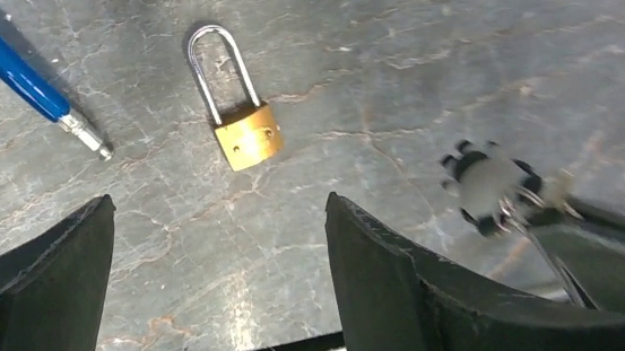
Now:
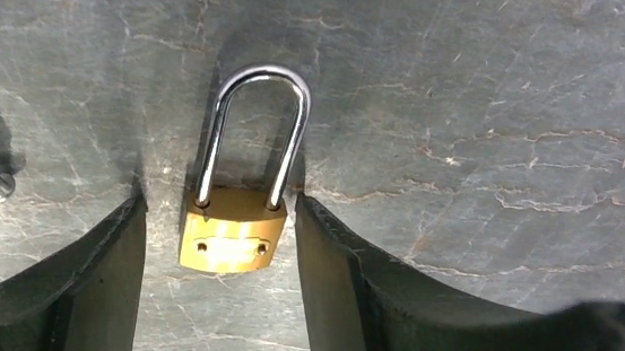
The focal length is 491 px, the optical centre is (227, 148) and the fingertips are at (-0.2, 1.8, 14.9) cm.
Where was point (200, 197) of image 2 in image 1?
[216, 122]
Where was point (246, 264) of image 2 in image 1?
[266, 149]
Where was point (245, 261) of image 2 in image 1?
[264, 147]
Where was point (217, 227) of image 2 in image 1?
[235, 131]
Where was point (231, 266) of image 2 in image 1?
[257, 155]
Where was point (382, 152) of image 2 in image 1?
[303, 58]
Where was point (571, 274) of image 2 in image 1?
[483, 106]
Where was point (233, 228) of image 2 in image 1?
[239, 127]
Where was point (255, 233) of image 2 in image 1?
[257, 122]
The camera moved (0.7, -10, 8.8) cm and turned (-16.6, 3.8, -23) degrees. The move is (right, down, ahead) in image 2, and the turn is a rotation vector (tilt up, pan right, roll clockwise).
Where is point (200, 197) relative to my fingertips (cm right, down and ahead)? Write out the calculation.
Match in image 1: (216, 122)
Lens distortion: small
With the camera's turn undone = (216, 122) rotated by (16.6, -3.8, 23) degrees = (224, -33)
Disparity in y = -33 - 197 = -230 px
Pixels from centre = -33 - 148 = -181 px
Depth = (focal length · move down - pixels from centre · move ahead) / disparity = (491 · (-10) - (-181) · 8.8) / (-230) = (-4910 - (-1592.8)) / (-230) = -3317.2 / (-230) = 14.4 cm
Right of the camera = (x - centre x) · depth / focal length = (200 - 227) · 14.4 / 491 = -0.8 cm
Down from the camera = (y - centre y) · depth / focal length = (197 - 148) · 14.4 / 491 = 1.4 cm
Offset = (right, down, depth) - fingertips = (-0.8, 1.4, 14.4) - (-0.2, 1.8, 14.9) = (-0.6, -0.4, -0.5) cm
Between the fingers? yes
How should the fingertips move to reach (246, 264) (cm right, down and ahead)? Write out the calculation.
Match in image 1: (266, 149)
Lens distortion: small
With the camera's turn undone = (266, 149) rotated by (16.6, -3.8, 23) degrees = (260, 16)
Disparity in y = 16 - 264 = -248 px
Pixels from centre = 16 - 148 = -132 px
Depth = (focal length · move down - pixels from centre · move ahead) / disparity = (491 · (-10) - (-132) · 8.8) / (-248) = (-4910 - (-1161.6)) / (-248) = -3748.4 / (-248) = 15.1 cm
Right of the camera = (x - centre x) · depth / focal length = (246 - 227) · 15.1 / 491 = 0.6 cm
Down from the camera = (y - centre y) · depth / focal length = (264 - 148) · 15.1 / 491 = 3.6 cm
Offset = (right, down, depth) - fingertips = (0.6, 3.6, 15.1) - (-0.2, 1.8, 14.9) = (0.8, 1.8, 0.2) cm
Between the fingers? maybe
